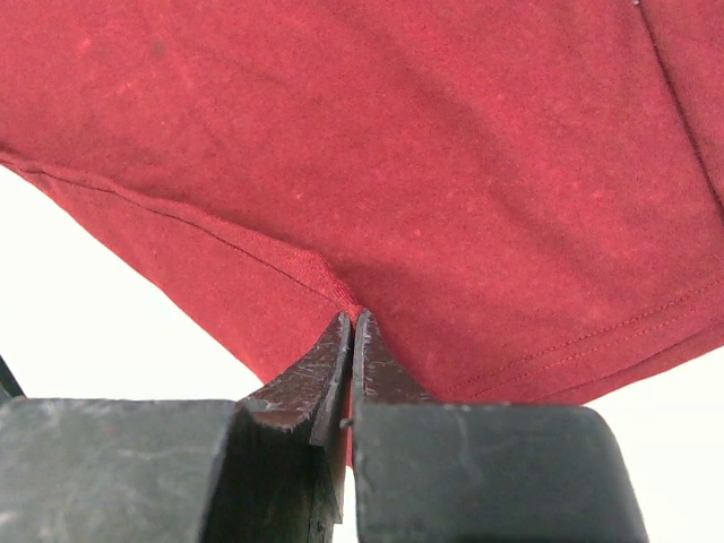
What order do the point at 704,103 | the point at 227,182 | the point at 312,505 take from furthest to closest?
the point at 227,182 > the point at 704,103 > the point at 312,505

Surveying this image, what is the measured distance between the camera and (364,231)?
205 millimetres

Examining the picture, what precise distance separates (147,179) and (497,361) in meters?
0.19

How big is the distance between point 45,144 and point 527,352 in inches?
10.18

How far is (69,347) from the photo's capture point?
0.778 ft

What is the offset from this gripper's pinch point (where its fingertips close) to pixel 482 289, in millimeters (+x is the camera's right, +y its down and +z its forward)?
(55, -10, 51)

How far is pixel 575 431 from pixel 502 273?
6.75 inches

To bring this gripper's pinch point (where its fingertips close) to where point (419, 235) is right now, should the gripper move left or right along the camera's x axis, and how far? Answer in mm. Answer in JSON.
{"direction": "right", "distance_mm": 27}

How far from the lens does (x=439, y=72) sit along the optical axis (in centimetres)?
19.2

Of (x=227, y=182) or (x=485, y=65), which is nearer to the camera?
(x=485, y=65)

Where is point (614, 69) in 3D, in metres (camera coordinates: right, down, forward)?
(0.100, -0.082, 0.181)

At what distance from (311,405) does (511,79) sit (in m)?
0.17

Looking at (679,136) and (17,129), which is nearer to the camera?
(679,136)

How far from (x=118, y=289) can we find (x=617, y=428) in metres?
0.25

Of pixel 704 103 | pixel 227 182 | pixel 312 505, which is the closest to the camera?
pixel 312 505

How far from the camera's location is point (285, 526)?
2.09 inches

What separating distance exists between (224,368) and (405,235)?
0.11 metres

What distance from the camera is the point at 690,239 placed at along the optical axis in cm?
18.4

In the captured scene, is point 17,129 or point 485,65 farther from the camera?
point 17,129

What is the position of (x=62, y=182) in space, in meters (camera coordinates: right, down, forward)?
(-0.153, -0.043, 0.219)

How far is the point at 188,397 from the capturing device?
9.04 inches

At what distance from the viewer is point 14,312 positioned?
9.44 inches

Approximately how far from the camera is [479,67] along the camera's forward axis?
18.9 cm

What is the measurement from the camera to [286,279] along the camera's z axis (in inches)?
7.98

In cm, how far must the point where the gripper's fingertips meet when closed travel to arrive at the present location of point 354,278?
6.1

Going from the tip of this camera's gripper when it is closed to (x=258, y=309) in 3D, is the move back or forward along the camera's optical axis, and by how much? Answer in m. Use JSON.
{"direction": "forward", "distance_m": 0.057}

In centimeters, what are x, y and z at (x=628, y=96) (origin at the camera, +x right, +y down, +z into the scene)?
(10.6, -7.1, 18.1)
